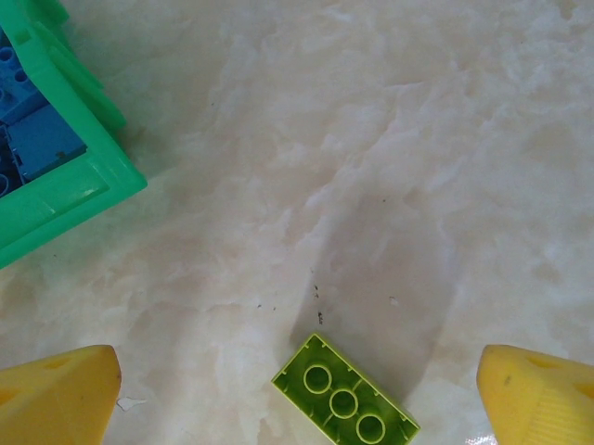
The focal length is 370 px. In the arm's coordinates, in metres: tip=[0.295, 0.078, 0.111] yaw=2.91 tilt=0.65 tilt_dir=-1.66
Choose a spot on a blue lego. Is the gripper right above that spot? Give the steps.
Blue lego: pixel (44, 143)
Spot straight below the gripper: (317, 331)
Gap right in the picture ≈ -0.138 m
Gap up in the picture ≈ 0.095 m
Picture right, in the arm's axes = (cos(yaw), sin(yaw)) = (cos(2.91), sin(2.91)) = (-0.973, 0.230)
Picture up, in the arm's axes = (-sin(yaw), cos(yaw)) = (-0.230, -0.973)
Move = gap right × picture right + gap up × picture up = -0.138 × (-0.973, 0.230) + 0.095 × (-0.230, -0.973) = (0.112, -0.124) m
Target = tip + move = (0.295, 0.078) + (0.112, -0.124) = (0.407, -0.046) m
Distance to move = √(0.112² + (-0.124)²) = 0.167 m
Lined up (within 0.02 m)? 0.167 ≥ 0.02, so no
